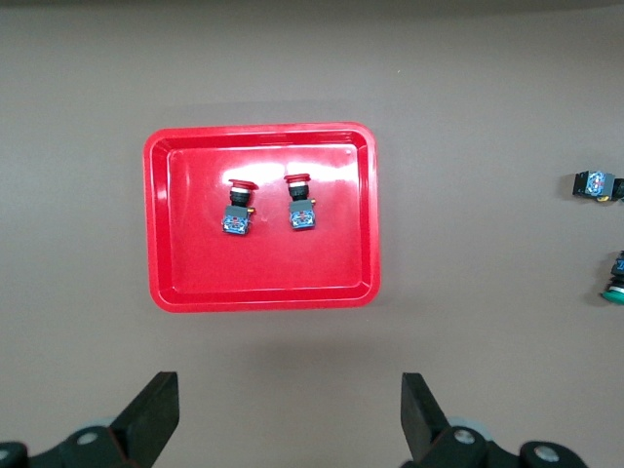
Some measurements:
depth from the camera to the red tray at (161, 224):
54.9 cm
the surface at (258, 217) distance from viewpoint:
56.7 cm
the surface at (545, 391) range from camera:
57.9 cm
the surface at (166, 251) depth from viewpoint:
55.8 cm
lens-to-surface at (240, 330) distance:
57.5 cm
